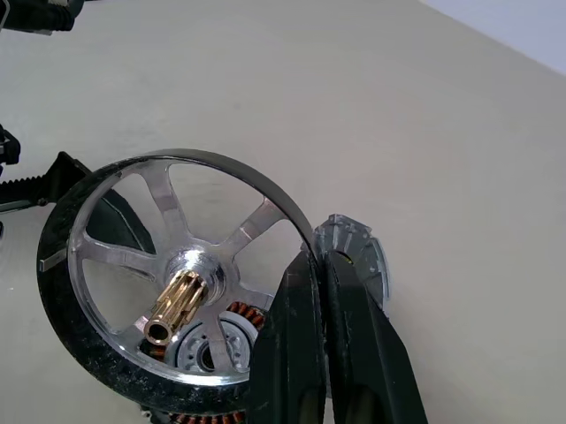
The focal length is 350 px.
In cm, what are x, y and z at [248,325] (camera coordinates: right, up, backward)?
(-1.5, -6.2, -18.6)

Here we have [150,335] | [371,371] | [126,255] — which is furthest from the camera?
[126,255]

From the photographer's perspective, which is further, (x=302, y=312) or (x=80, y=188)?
(x=80, y=188)

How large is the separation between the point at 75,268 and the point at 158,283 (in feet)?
0.10

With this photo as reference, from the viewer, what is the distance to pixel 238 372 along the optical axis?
0.11 meters

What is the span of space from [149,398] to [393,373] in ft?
0.27

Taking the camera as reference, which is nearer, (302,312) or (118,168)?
(302,312)

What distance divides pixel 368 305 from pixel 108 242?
3.22 inches

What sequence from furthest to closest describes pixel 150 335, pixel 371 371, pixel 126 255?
pixel 126 255 → pixel 150 335 → pixel 371 371

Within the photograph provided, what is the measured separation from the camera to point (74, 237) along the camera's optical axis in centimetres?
10.2

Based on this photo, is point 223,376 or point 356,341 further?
point 223,376

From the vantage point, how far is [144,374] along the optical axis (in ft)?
0.36

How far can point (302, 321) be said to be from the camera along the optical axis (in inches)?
2.68

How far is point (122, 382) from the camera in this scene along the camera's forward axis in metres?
0.11

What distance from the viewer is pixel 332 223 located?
164 millimetres

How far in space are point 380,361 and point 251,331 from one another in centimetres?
12.9

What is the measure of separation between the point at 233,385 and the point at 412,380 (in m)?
0.07

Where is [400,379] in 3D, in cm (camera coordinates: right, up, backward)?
(2.2, -3.0, -6.0)

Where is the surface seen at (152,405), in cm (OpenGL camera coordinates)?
(-3.9, -6.1, -10.6)

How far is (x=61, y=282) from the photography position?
10.6 cm

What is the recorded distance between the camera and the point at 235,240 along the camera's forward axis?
0.10 m

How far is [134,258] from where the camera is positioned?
0.350 feet
